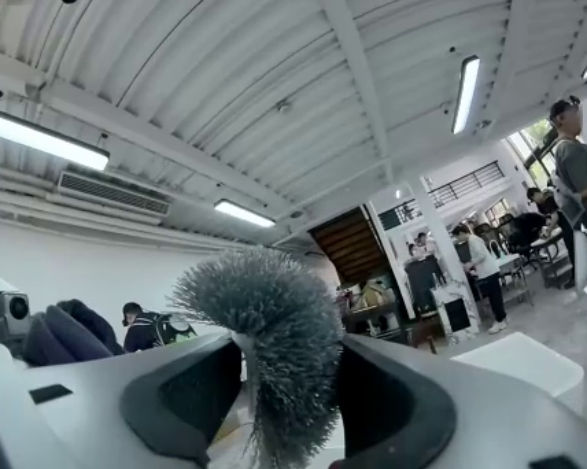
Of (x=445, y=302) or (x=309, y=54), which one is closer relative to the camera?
(x=309, y=54)

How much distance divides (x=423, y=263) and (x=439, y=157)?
70.61 inches

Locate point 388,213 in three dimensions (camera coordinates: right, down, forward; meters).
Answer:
(2.731, -0.601, 5.641)

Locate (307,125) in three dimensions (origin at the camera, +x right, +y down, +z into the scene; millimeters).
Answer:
(153, -1128, 1993)

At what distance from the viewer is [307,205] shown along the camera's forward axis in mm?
3635

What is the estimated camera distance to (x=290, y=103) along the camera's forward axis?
169.6cm

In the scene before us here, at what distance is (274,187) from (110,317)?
106.23 inches

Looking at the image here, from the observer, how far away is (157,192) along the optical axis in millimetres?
2157

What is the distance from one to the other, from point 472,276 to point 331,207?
99.66 inches

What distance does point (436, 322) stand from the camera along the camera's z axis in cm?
267.4

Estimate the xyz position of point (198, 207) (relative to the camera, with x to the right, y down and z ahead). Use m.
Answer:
(-1.289, -0.360, 2.639)

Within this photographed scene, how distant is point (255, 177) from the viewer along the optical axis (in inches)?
100.82

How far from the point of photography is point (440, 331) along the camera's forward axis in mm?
2618

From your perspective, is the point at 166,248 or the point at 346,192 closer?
the point at 166,248

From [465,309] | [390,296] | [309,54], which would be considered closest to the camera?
[309,54]

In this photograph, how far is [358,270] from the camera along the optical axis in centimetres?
451.3

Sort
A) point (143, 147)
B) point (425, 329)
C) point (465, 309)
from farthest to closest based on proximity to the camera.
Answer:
point (425, 329)
point (465, 309)
point (143, 147)

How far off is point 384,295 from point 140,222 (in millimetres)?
3690

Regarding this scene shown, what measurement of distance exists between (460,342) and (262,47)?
3.714 m

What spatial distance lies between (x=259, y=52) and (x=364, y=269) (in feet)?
14.015

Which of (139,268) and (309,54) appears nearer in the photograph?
(309,54)

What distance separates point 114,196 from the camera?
69.94 inches

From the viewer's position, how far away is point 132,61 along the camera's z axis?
92.5 centimetres
